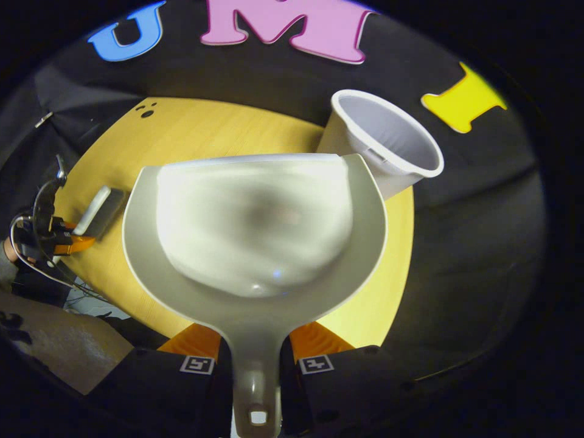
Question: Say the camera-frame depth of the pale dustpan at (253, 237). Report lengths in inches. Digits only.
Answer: 6.4

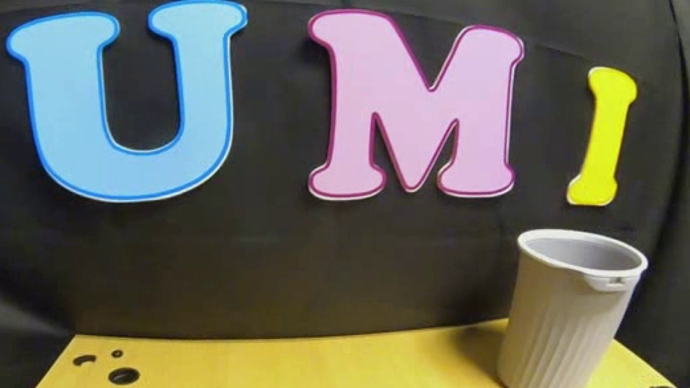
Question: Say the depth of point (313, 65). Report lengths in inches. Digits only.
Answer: 19.5

